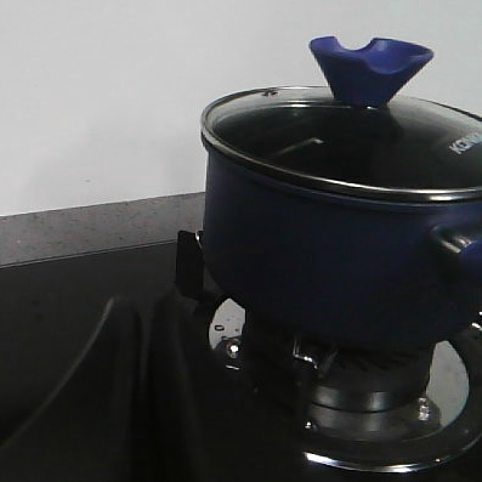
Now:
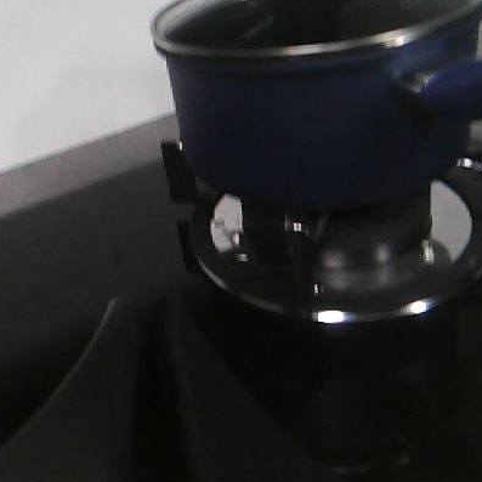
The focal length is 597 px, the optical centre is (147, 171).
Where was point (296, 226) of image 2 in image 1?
[307, 357]
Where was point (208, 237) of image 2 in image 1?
[205, 340]
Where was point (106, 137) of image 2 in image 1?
[115, 206]
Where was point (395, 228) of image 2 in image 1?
[396, 379]
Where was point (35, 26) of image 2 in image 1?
[75, 87]
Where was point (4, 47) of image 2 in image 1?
[40, 101]
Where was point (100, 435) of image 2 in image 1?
on the gripper
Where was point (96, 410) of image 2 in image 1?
on the gripper
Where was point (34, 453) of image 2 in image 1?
on the gripper
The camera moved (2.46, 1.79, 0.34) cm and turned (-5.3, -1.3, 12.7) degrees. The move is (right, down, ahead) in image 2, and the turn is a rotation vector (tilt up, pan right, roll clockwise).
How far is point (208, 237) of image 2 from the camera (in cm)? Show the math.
Match in image 1: (205, 340)
Lens distortion: small
With the camera's turn undone = (205, 340) rotated by (5.3, 1.3, -12.7) degrees = (246, 265)
Shift in x = 246 - 208 = 38 px
Pixels from centre = 246 - 147 = 99 px
Depth = (focal length · move right - pixels from centre · move ahead) / shift = (597 · 2.46 - 99 · 0.34) / 38 = (1468.62 - 33.66) / 38 = 1434.96 / 38 = 37.8 cm
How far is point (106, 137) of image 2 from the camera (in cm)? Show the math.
Match in image 1: (115, 206)
Lens distortion: small
With the camera's turn undone = (115, 206) rotated by (5.3, 1.3, -12.7) degrees = (131, 156)
Shift in x = 131 - 106 = 25 px
Pixels from centre = 131 - 147 = -16 px
Depth = (focal length · move right - pixels from centre · move ahead) / shift = (597 · 2.46 - (-16) · 0.34) / 25 = (1468.62 - (-5.44)) / 25 = 1474.06 / 25 = 59.0 cm
